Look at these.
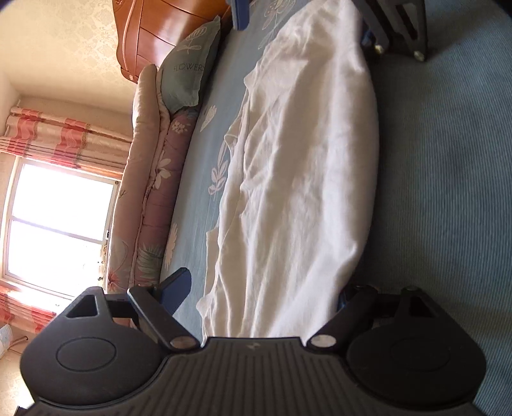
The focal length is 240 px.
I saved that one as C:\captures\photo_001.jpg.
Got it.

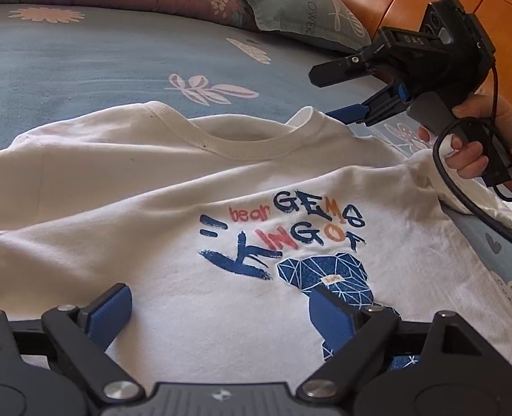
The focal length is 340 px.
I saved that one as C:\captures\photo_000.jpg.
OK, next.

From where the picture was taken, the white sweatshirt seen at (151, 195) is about 195 mm away.
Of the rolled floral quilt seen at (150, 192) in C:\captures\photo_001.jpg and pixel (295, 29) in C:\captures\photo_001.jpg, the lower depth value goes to pixel (295, 29) in C:\captures\photo_001.jpg.
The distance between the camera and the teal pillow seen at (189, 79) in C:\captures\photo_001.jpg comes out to 714 mm.
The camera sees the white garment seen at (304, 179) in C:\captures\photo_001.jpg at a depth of 184 mm.
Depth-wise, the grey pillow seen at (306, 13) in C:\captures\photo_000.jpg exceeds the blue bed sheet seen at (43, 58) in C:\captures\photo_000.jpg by 454 mm.
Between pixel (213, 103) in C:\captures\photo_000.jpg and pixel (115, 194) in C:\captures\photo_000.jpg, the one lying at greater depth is pixel (213, 103) in C:\captures\photo_000.jpg.
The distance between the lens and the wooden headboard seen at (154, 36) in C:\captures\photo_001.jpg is 883 mm.
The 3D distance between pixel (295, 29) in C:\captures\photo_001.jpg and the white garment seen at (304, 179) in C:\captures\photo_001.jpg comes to 200 mm.
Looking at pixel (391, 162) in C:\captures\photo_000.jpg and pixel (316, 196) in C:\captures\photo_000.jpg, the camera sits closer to pixel (316, 196) in C:\captures\photo_000.jpg.
